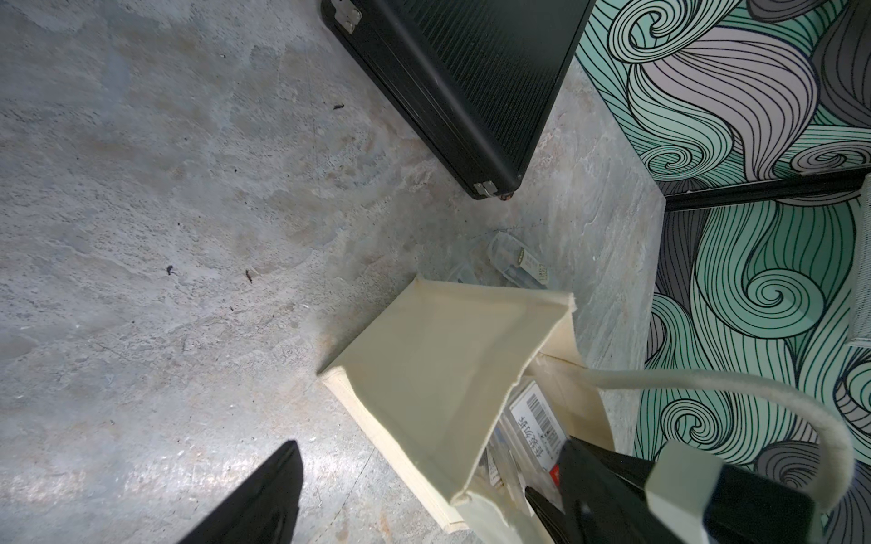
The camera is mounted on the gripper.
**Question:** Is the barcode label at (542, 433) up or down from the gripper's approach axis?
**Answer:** In the gripper's own frame, pointing straight at the barcode label at (542, 433) requires the gripper to move down.

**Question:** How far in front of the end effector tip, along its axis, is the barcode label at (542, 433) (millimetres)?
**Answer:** For the fingertips to be even with the barcode label at (542, 433), the arm must advance 87 millimetres.

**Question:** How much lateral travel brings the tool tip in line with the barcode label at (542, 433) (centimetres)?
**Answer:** The left/right displacement of the barcode label at (542, 433) relative to the tool tip is 8.2 centimetres right.

